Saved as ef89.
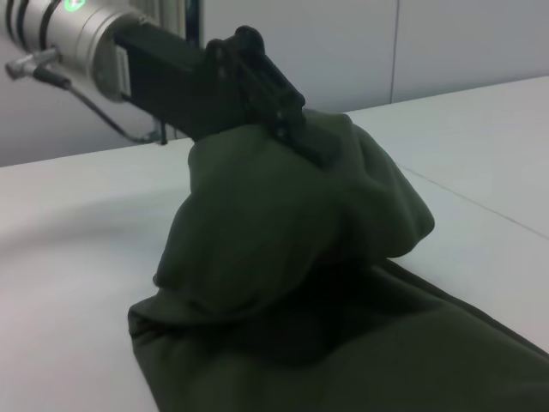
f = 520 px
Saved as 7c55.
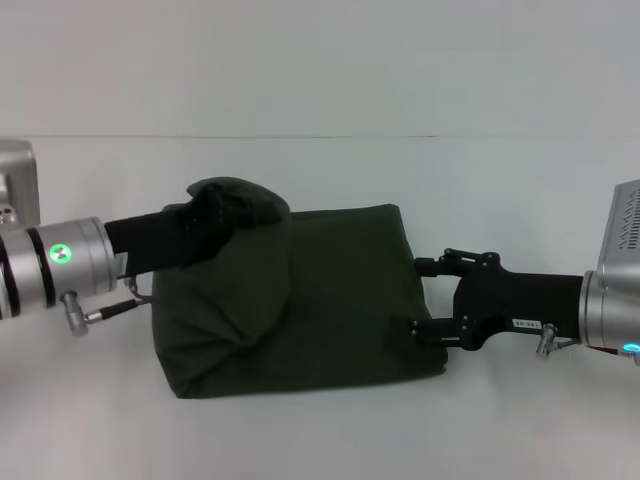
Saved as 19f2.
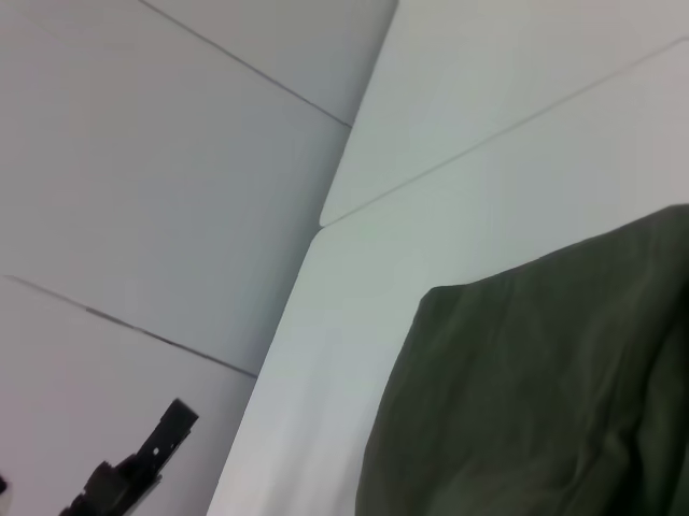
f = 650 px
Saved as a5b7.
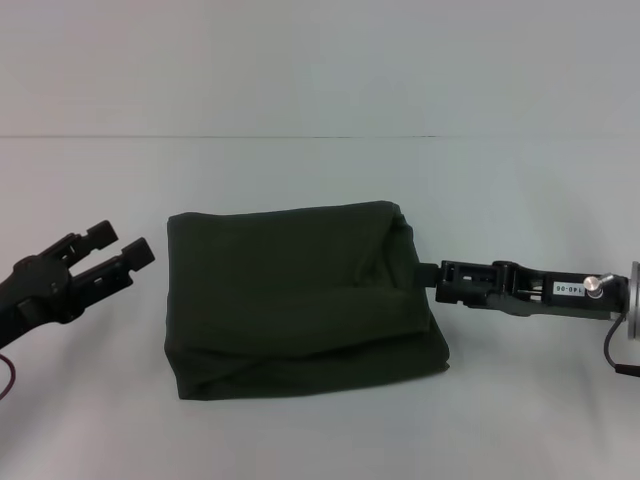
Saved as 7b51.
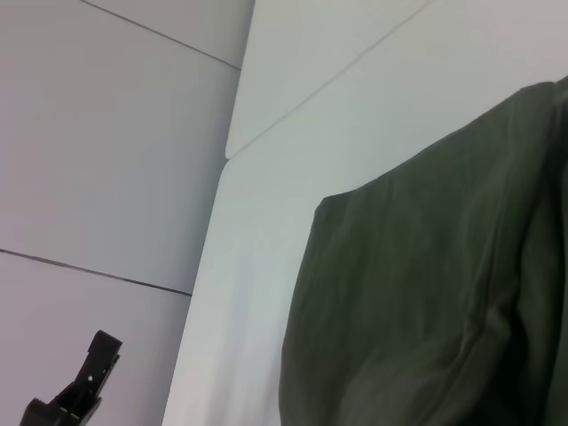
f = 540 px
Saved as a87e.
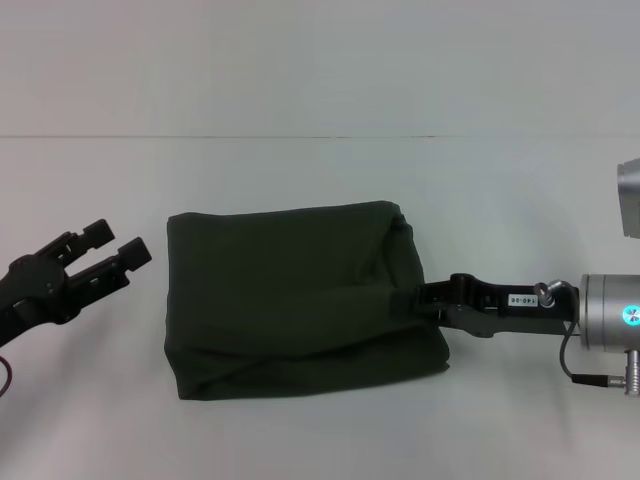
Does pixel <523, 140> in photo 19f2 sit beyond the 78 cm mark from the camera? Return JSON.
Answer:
{"estimate": false}
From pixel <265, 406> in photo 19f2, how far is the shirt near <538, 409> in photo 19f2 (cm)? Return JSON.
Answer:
{"estimate_cm": 46.3}
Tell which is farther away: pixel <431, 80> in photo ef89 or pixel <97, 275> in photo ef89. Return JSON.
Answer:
{"estimate": "pixel <431, 80> in photo ef89"}
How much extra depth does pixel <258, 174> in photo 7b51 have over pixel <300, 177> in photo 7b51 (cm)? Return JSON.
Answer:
{"estimate_cm": 11.9}
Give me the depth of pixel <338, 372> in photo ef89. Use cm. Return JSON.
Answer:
{"estimate_cm": 32.3}
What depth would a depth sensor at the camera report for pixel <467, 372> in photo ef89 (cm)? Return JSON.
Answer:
{"estimate_cm": 32.0}
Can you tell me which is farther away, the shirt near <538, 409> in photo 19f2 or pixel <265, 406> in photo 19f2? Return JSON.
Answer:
{"estimate": "pixel <265, 406> in photo 19f2"}
